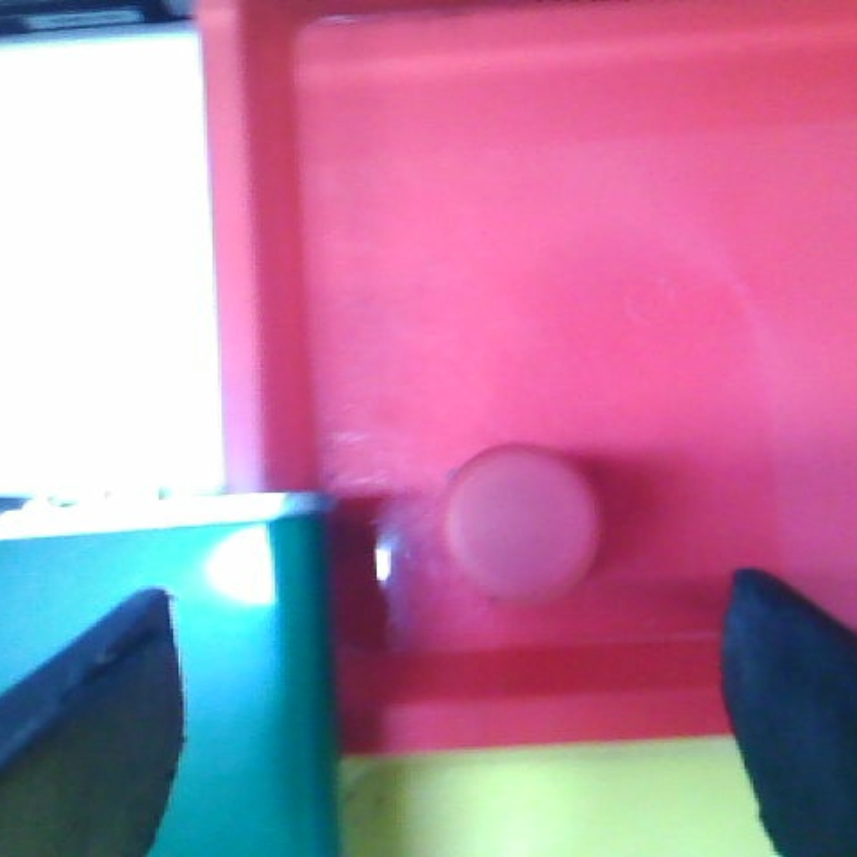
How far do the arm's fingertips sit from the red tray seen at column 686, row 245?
Around 20.9 cm.
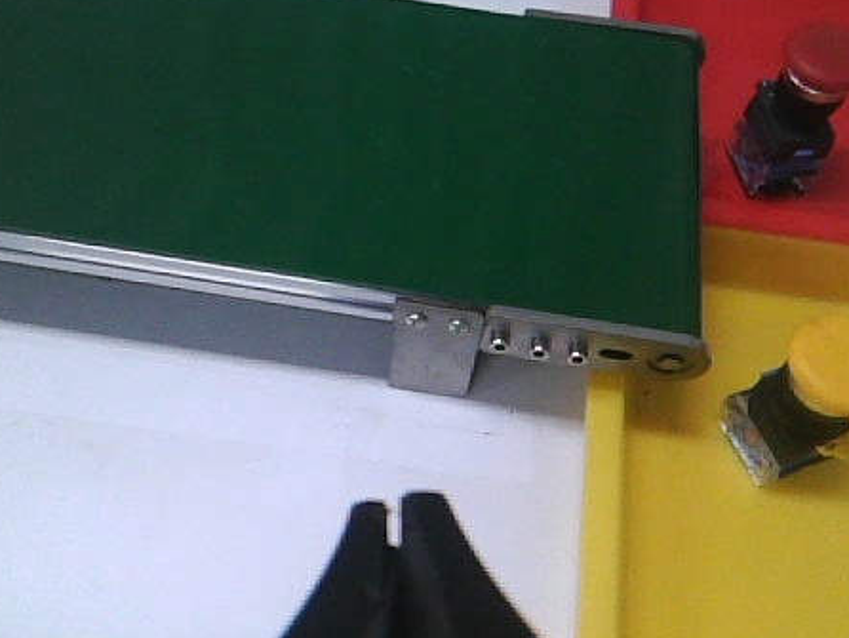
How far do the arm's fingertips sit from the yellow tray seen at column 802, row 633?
Around 28.9 cm.
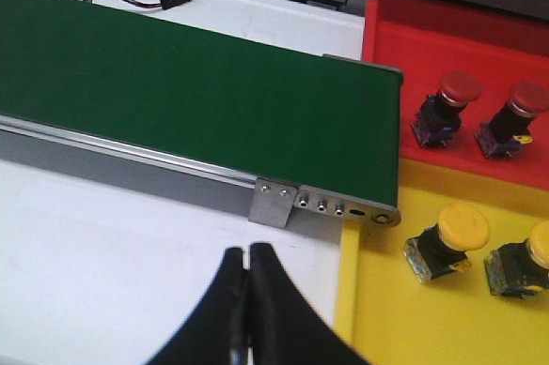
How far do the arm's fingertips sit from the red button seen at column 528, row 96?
Around 40.9 cm.
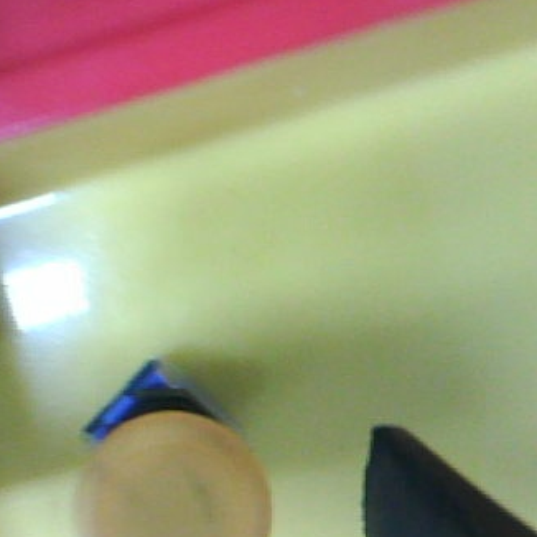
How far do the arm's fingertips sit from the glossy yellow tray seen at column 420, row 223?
Around 13.8 cm.
